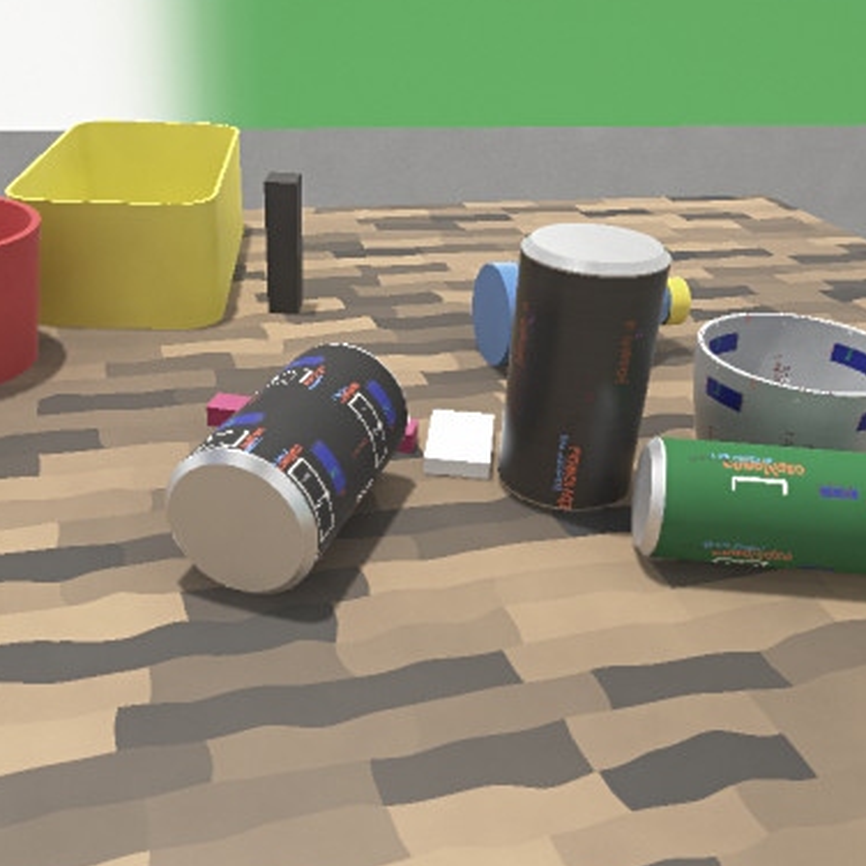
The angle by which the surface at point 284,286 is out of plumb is 0 deg.
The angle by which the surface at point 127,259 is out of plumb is 0 deg.
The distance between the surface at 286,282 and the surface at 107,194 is 26.0 centimeters.
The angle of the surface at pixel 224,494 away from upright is 0 deg.
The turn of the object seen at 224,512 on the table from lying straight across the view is 73 deg.
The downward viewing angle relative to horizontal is 27 deg.
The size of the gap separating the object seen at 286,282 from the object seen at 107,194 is 2.9 centimeters.
